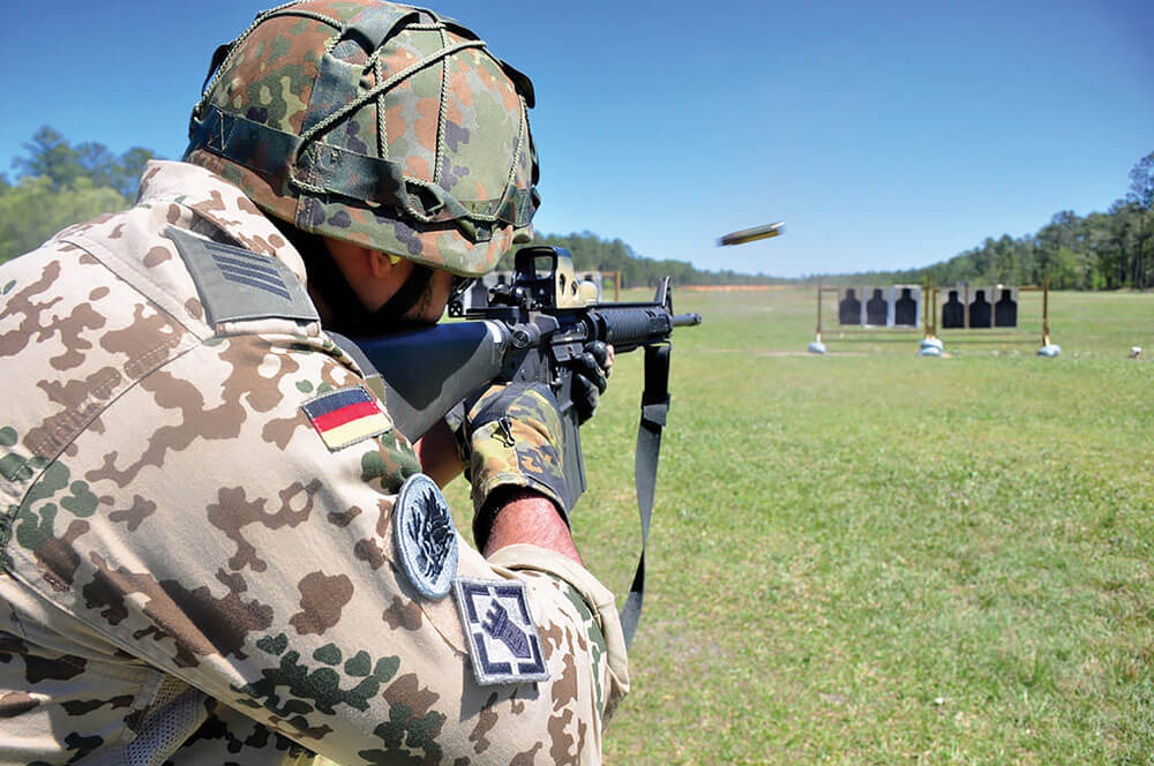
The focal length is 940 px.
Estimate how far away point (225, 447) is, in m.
0.55
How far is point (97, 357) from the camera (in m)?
0.55
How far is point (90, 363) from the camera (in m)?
0.55
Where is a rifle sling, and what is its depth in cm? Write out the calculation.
Pixel: (646, 473)
Opposite edges: (628, 646), (660, 346)
Span in pixels = √((660 - 628)² + (646 - 346)²) = 302 px
Physical span ≈ 48.0 cm
Distance from the camera = focal length × physical span / span in pixels = 940 × 48.0 / 302 = 149.4 cm
